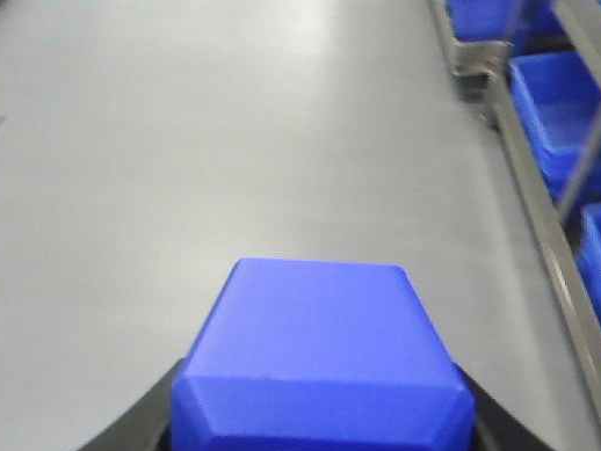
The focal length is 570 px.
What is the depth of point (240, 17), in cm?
233.2
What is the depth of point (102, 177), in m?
1.63
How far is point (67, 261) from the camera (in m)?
1.42
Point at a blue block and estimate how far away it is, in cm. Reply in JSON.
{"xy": [321, 423], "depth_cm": 8.8}
